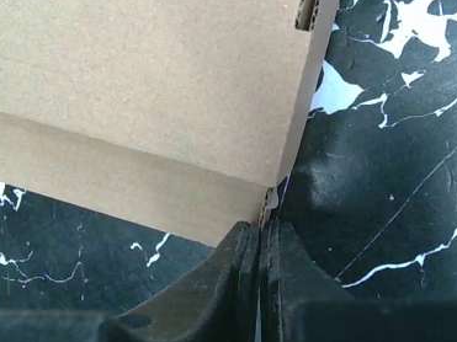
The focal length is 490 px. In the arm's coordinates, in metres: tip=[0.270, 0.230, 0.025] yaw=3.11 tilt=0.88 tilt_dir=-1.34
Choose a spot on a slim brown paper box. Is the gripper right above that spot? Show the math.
Slim brown paper box: at (101, 54)
Spot straight below the gripper: (260, 231)
Error right in the picture ≈ -0.034 m
Error up in the picture ≈ 0.049 m
Picture right, in the arm's axes = (cos(yaw), sin(yaw)) = (cos(3.11), sin(3.11)) = (-1.000, 0.032)
Picture up, in the arm's axes = (-sin(yaw), cos(yaw)) = (-0.032, -1.000)
Move = error right × picture right + error up × picture up = -0.034 × (-1.000, 0.032) + 0.049 × (-0.032, -1.000) = (0.032, -0.050) m
Target = tip + move = (0.270, 0.230) + (0.032, -0.050) = (0.302, 0.180) m
Distance to move = √(0.032² + (-0.050)²) = 0.059 m
Lined up (within 0.02 m)? 0.059 ≥ 0.02, so no
